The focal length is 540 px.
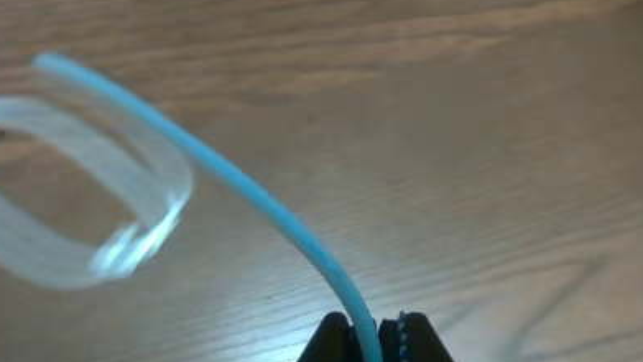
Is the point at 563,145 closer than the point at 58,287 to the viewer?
No

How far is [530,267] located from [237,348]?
0.712 ft

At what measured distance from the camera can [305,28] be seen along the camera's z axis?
372mm

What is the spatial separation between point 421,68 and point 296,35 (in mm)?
92

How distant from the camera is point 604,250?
1.290 ft

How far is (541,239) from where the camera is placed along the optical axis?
38.9 cm

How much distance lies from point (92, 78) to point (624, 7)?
1.289 ft

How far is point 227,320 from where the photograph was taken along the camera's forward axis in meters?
0.37

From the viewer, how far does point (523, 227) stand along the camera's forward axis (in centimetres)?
38.7

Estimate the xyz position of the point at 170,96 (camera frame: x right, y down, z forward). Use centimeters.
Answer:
(-10.0, -5.7, 36.5)

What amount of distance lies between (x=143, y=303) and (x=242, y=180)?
102mm

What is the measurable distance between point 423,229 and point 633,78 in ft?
0.68

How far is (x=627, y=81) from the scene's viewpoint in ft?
1.29

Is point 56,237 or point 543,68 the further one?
point 543,68

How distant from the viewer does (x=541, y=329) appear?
0.39 meters

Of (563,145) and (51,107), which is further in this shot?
(563,145)

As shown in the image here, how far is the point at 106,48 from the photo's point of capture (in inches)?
14.24

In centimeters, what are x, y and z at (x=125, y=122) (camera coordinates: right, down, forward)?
(-12.7, -3.9, 36.3)

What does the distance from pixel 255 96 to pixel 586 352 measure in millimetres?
311

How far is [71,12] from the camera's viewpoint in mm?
359

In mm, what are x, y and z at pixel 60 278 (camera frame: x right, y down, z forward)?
(-166, 62, 362)
